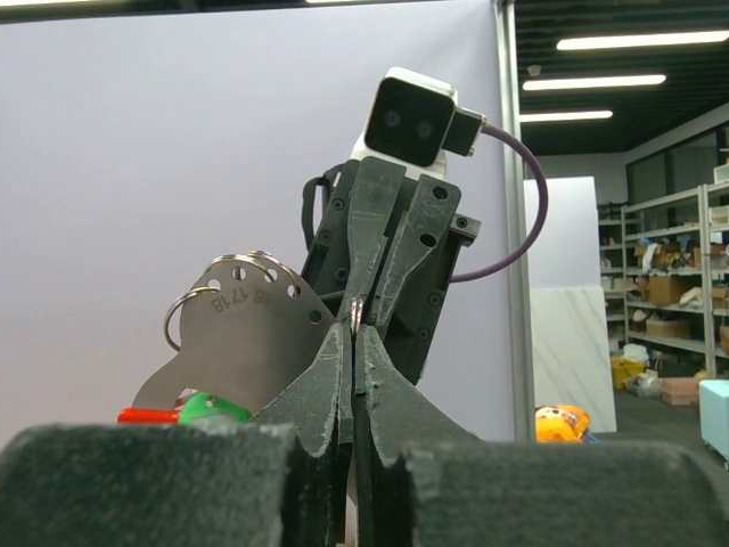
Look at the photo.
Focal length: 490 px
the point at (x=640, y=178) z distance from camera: 589 cm.
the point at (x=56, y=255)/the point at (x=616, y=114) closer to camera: The point at (x=56, y=255).
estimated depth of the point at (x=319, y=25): 86 cm.
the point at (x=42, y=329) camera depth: 85 cm.
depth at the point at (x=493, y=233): 85 cm.
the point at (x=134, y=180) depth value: 86 cm.
